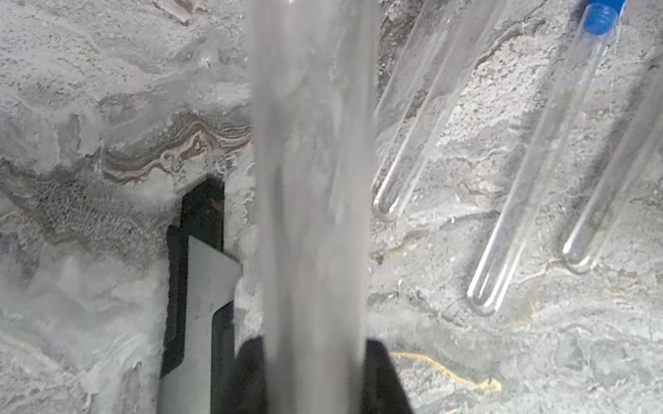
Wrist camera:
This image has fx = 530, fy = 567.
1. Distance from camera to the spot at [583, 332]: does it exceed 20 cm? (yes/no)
Yes
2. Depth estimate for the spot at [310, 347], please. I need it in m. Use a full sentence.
Relative to the camera, the spot at [310, 347] sits at a depth of 0.076 m.
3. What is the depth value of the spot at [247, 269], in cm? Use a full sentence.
From where the picture was taken, the spot at [247, 269] is about 25.4 cm away.
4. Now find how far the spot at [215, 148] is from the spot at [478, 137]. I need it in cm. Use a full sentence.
The spot at [478, 137] and the spot at [215, 148] sit about 12.8 cm from each other.
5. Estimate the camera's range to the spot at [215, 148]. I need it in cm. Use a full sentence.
The estimated depth of the spot at [215, 148] from the camera is 25.8 cm.
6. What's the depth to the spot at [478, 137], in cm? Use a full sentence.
From the lens, the spot at [478, 137] is about 25.4 cm away.
